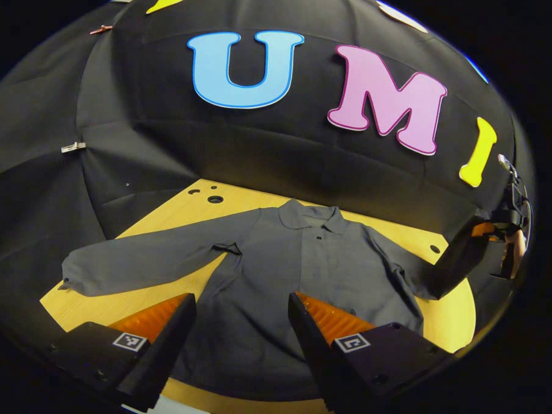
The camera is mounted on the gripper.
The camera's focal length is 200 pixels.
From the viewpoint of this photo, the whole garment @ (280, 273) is 35.8 centimeters away.
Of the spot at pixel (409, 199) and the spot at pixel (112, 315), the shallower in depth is the spot at pixel (112, 315).
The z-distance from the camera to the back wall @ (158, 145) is 62.2 centimeters.
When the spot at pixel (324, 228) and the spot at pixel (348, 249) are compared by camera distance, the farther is the spot at pixel (324, 228).
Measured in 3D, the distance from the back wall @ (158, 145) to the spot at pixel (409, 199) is 95.3 centimeters.
